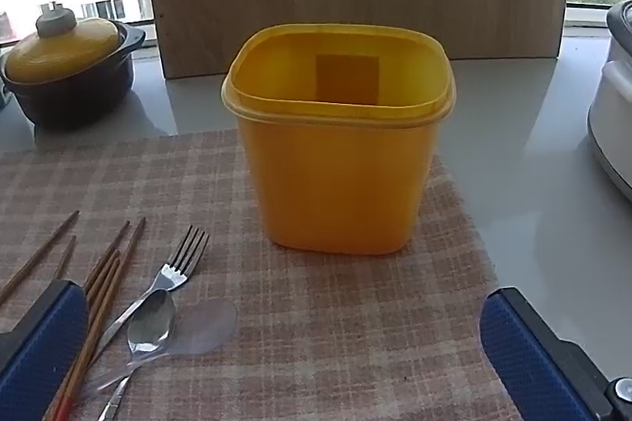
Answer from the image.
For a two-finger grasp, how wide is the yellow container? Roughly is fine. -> 0.12 m.
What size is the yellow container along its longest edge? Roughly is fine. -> 0.17 m.
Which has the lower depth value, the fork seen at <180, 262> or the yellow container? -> The yellow container.
